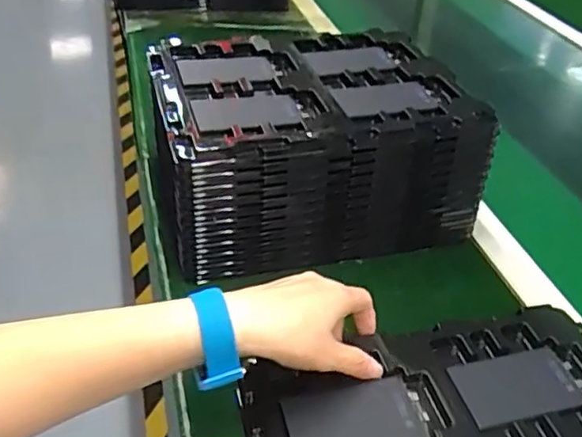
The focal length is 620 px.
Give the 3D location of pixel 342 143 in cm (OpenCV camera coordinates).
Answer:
(3.8, -5.6, 45.9)

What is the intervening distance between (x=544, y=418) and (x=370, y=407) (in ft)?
0.380

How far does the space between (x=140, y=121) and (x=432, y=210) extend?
34.1 cm

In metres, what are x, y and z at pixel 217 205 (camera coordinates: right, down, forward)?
(-0.054, -0.010, 0.458)

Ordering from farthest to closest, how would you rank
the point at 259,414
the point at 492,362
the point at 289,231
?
the point at 289,231 > the point at 492,362 > the point at 259,414

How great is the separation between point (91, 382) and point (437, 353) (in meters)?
0.237

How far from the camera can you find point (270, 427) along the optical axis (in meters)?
0.390

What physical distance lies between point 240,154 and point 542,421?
27.2 cm

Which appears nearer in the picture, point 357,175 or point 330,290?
point 330,290

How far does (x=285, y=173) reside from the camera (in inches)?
18.07

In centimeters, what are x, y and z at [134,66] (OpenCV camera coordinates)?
(-19.9, -19.3, 79.2)

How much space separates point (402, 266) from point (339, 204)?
0.085 m

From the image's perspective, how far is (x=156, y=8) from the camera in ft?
2.881

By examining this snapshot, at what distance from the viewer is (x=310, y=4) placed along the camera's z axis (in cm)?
98.5

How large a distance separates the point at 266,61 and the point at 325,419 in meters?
0.313

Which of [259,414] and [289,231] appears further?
[289,231]

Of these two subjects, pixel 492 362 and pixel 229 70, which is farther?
pixel 229 70

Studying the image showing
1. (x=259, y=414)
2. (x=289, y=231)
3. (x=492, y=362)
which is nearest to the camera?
(x=259, y=414)

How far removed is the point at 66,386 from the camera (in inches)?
13.66

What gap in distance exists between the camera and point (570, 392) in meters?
0.420

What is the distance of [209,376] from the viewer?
13.95 inches

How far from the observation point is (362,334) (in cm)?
45.0

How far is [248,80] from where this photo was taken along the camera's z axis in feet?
1.744
